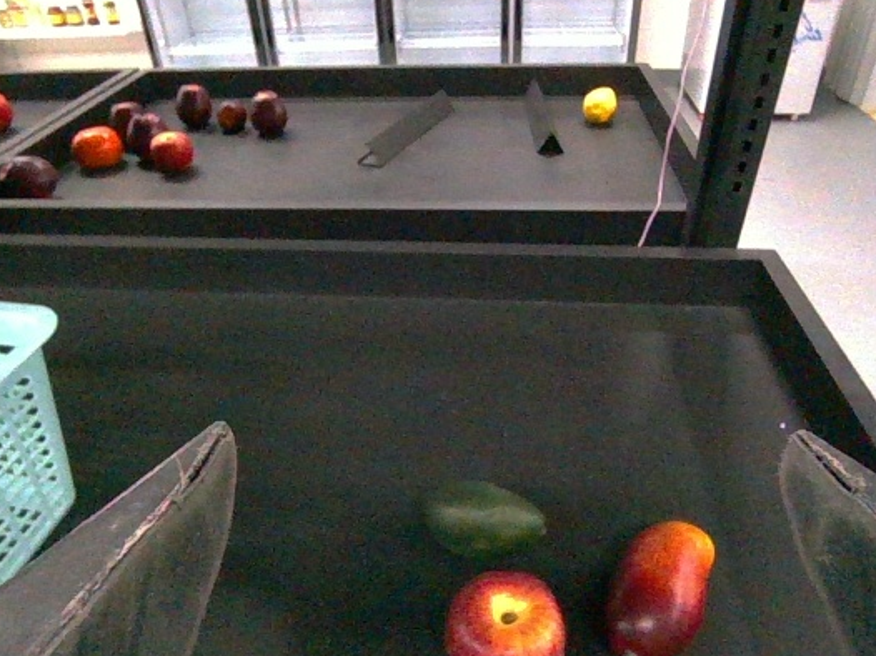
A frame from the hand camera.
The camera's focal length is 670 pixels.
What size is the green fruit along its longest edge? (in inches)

Roughly 4 inches.

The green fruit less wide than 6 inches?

Yes

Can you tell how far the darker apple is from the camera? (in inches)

Looks like 18 inches.

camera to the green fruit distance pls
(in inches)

About 20 inches from the camera.

